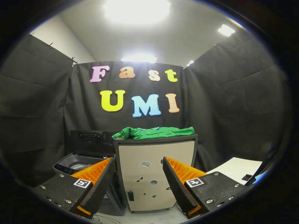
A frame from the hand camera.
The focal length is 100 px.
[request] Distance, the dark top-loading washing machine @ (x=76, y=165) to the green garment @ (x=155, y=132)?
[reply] 24.8 in
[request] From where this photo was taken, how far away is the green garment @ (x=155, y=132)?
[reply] 17.1 in
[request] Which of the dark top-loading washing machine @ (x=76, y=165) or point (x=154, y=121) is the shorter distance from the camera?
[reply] The dark top-loading washing machine @ (x=76, y=165)
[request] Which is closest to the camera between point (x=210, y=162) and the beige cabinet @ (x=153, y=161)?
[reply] The beige cabinet @ (x=153, y=161)
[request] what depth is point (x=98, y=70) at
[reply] 49.3 in
